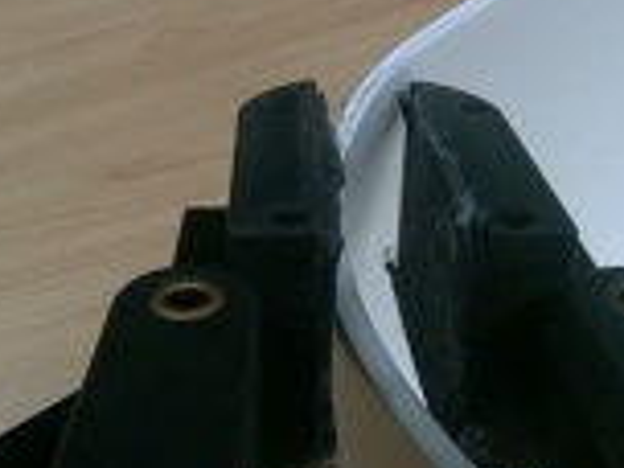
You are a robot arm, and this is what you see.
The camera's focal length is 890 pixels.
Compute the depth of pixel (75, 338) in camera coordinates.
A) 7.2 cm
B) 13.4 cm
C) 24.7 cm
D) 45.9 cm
C) 24.7 cm
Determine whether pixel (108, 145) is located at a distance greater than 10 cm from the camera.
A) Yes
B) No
A) Yes
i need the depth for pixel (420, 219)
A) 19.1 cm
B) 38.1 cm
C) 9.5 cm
C) 9.5 cm
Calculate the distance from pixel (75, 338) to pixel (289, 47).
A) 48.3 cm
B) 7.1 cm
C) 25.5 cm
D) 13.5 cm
D) 13.5 cm
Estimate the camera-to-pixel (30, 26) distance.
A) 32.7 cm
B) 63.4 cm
A) 32.7 cm
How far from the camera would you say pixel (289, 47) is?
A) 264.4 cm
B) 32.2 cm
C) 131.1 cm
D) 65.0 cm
B) 32.2 cm
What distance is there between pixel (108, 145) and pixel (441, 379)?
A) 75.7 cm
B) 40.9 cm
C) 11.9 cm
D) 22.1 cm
D) 22.1 cm
